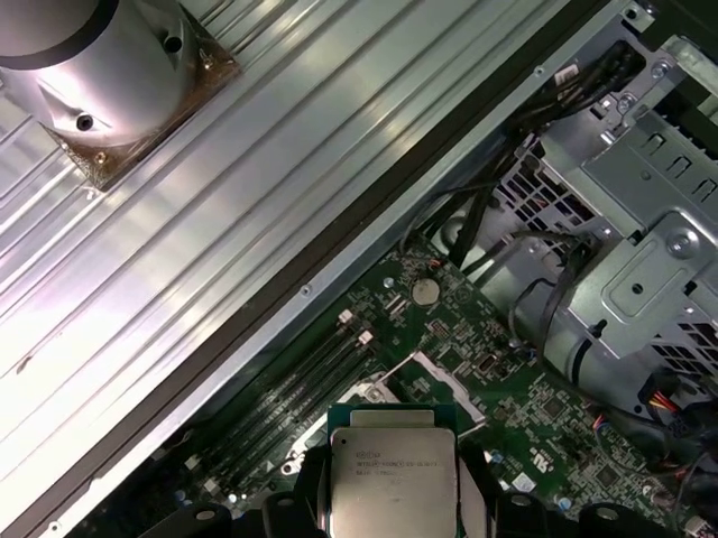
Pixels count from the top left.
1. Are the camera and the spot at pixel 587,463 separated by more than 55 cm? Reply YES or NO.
NO
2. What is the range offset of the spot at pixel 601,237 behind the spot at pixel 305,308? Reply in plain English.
Estimated 7.7 cm.
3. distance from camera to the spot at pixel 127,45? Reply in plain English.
Approximately 30.6 cm.
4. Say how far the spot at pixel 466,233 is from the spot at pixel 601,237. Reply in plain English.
Best guess: 10.1 cm.
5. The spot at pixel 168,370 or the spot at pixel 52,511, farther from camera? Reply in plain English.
The spot at pixel 168,370 is more distant.
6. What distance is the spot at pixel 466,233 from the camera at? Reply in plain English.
Looks like 34.3 cm.
